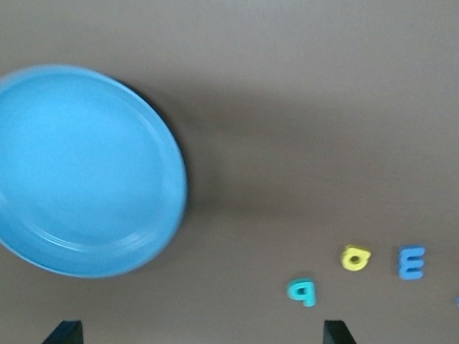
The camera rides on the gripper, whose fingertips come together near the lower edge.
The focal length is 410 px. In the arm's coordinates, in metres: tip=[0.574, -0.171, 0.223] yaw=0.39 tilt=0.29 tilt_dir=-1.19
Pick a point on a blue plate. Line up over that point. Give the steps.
Blue plate: pixel (71, 167)
Going straight down, the gripper lands at: (218, 151)
Error right in the image ≈ -0.136 m
Error up in the image ≈ -0.011 m
Image right, in the arm's axes = (cos(yaw), sin(yaw)) = (cos(0.39), sin(0.39)) = (0.925, 0.380)
Image up, in the arm's axes = (-sin(yaw), cos(yaw)) = (-0.380, 0.925)
Move = error right × image right + error up × image up = -0.136 × (0.925, 0.380) + (-0.011) × (-0.380, 0.925) = (-0.122, -0.062) m
Target = tip + move = (0.574, -0.171) + (-0.122, -0.062) = (0.452, -0.233) m
Distance to move = √((-0.122)² + (-0.062)²) = 0.137 m
Lined up before the move (within 0.02 m)? 0.137 ≥ 0.02, so no
